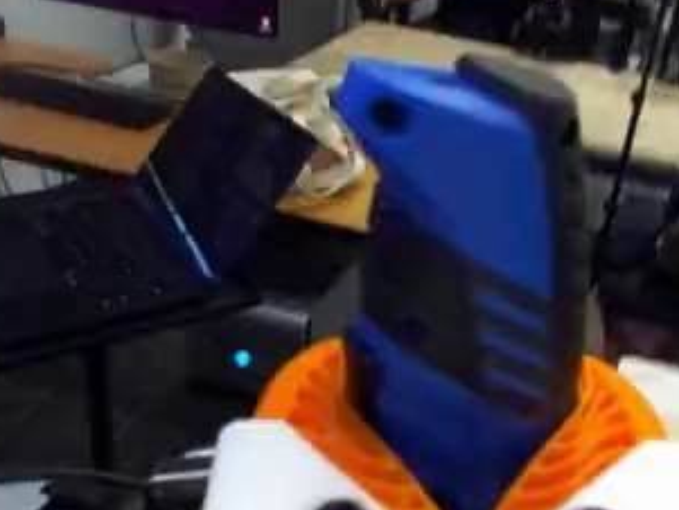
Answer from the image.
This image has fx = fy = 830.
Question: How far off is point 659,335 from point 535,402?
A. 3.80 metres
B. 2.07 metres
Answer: B

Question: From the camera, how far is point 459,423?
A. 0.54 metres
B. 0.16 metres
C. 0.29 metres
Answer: B

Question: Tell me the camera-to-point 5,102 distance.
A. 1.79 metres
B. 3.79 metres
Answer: A

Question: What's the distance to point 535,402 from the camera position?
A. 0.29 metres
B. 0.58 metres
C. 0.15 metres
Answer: C

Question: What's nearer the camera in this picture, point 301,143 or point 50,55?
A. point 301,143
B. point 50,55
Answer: A

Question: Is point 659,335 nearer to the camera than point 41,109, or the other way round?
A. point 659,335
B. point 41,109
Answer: B

